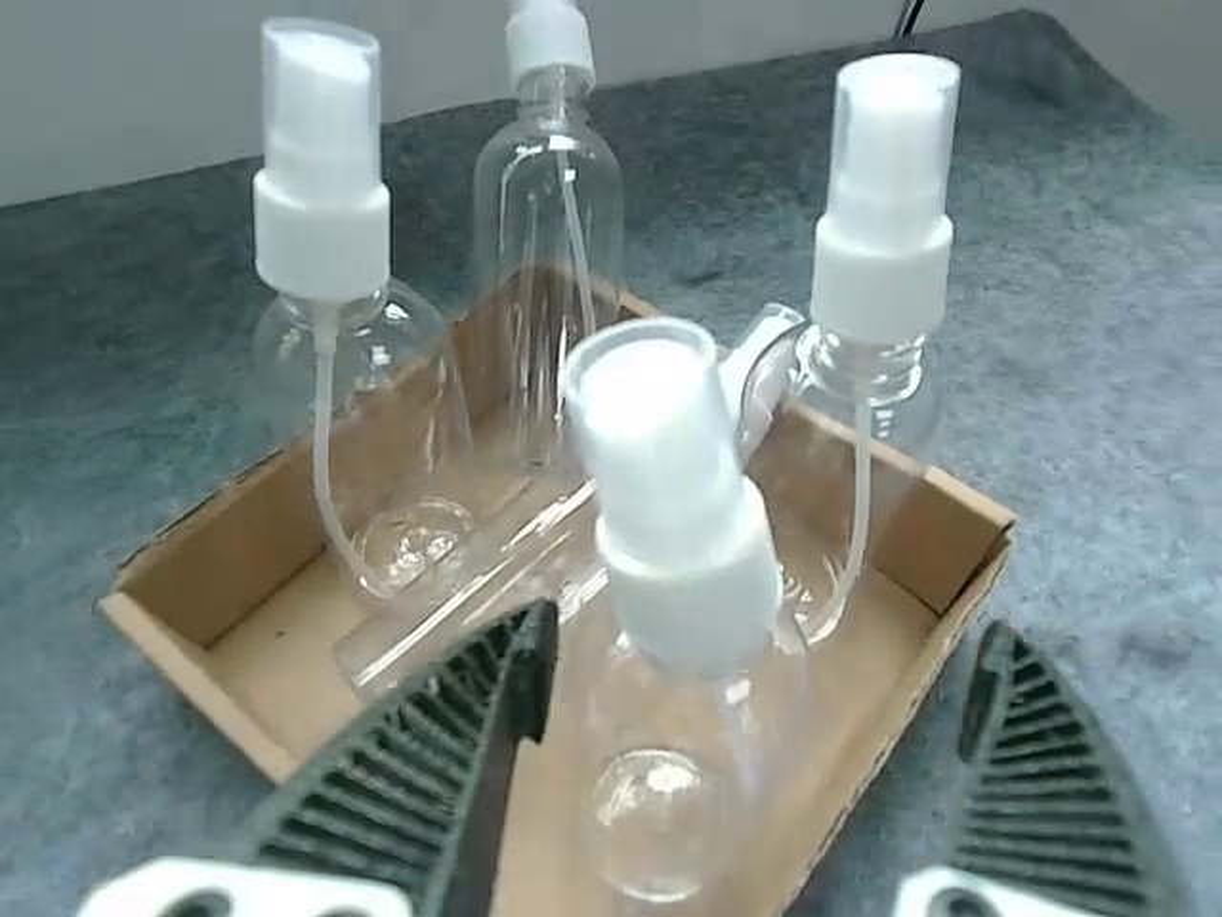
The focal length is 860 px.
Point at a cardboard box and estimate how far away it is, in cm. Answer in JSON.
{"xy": [235, 602], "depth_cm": 22.5}
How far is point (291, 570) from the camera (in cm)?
23.8
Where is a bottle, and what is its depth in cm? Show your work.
Pixel: (354, 354)
Edges: (258, 327), (412, 289)
Apparent span = √((412 - 258)² + (327 - 289)²) = 159 px
True span ≈ 3.2 cm
Depth = focal length × true span / apparent span = 860 × 3.2 / 159 = 17.3 cm
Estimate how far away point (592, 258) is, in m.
0.23
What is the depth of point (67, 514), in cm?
25.4
